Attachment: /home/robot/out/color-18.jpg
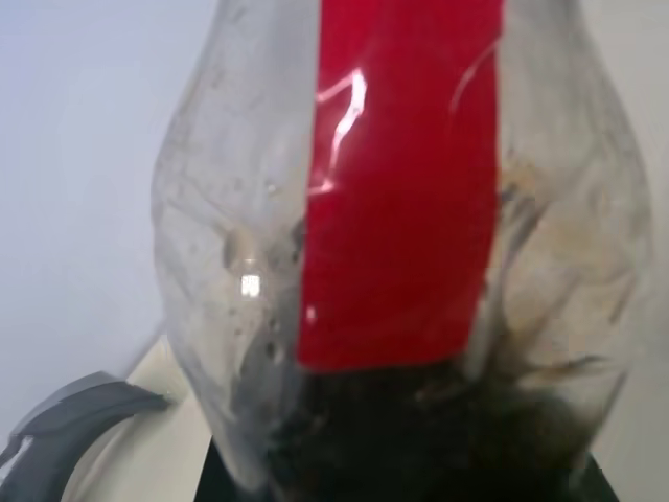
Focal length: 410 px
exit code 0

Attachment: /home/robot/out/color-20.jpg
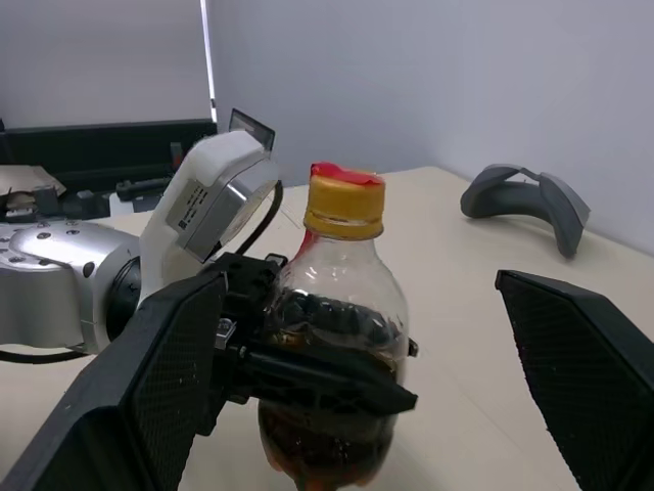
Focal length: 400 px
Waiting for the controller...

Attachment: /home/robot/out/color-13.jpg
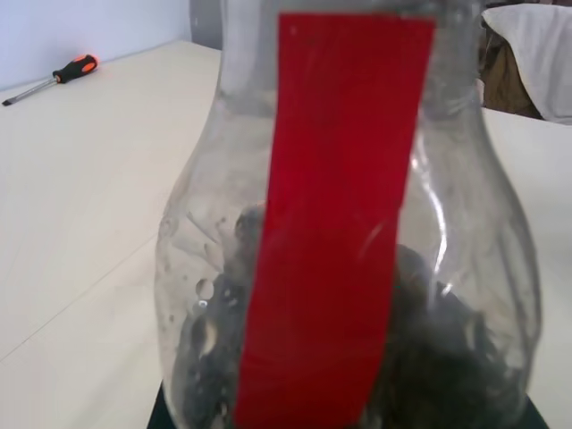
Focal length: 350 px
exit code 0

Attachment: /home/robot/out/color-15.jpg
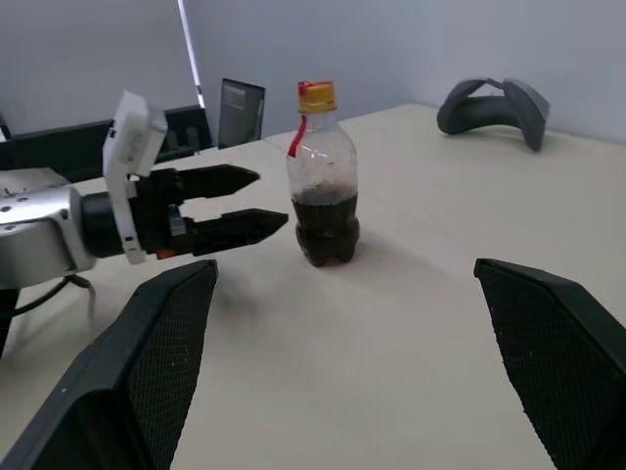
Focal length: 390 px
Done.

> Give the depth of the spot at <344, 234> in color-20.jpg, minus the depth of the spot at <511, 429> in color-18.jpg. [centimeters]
7.5 cm.
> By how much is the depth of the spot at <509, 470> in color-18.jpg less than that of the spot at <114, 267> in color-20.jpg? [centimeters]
13.1 cm.
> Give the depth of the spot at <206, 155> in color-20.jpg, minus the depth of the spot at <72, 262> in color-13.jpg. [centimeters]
-14.5 cm.
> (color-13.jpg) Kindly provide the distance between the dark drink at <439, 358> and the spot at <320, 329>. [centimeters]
2.2 cm.
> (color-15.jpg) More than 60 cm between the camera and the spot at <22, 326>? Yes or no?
No.
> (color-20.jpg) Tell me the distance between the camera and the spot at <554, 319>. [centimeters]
7.9 cm.
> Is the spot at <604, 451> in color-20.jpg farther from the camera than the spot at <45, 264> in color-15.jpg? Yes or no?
No.
